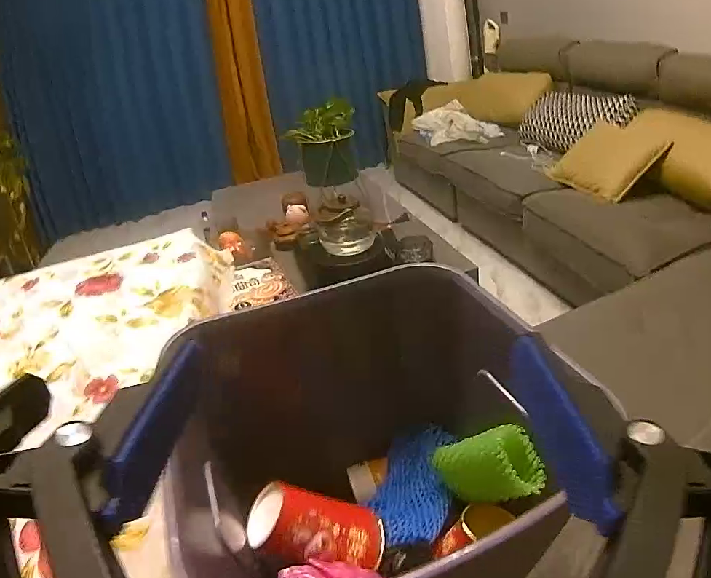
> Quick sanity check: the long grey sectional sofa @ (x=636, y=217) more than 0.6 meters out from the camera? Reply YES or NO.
YES.
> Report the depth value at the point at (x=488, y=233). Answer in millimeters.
Roughly 1863 millimeters.
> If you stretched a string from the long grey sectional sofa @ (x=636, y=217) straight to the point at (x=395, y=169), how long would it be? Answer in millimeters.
It comes to 1783 millimeters.
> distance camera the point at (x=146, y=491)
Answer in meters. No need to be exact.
Approximately 0.08 meters.
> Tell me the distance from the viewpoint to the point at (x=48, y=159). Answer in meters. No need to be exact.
Approximately 2.64 meters.
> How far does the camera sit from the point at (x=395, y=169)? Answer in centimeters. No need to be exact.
Looks like 277 centimeters.
